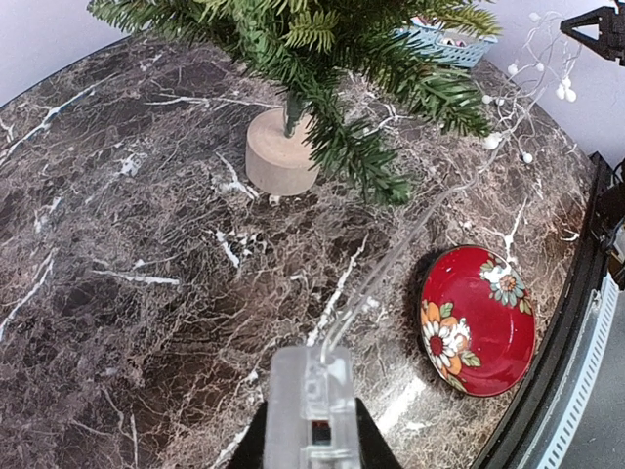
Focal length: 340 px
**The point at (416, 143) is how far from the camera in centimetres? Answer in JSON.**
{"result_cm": 40.6}

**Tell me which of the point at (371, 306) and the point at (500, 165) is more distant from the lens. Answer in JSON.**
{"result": "point at (500, 165)"}

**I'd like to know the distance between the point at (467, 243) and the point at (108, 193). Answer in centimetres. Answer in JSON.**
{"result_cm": 39.0}

